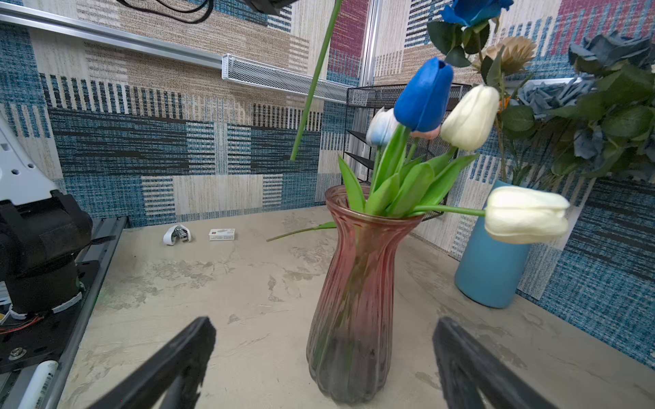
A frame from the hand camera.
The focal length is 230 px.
With the picture turned half a revolution, where would the gripper lie relative to the white tulip at pixel <524, 219>, left or right?
right

In a horizontally flipped copy of this image, which side of the pink vase at pixel <349, 343> would the white tulip at pixel <524, 219> be on, right or left?
left

To keep a tool well away from the pink vase at pixel <349, 343>, on which side of the blue vase at pixel <492, 264> should it wait, right or left in the image?
right

Using screen coordinates where y increases downward, is the dy needed to move a cursor from the pink vase at pixel <349, 343> to the blue vase at pixel <492, 264> negative or positive?
negative

To bring the camera into contact with one of the white tulip at pixel <524, 219> or the blue vase at pixel <492, 264>, which needs less travel?
the white tulip

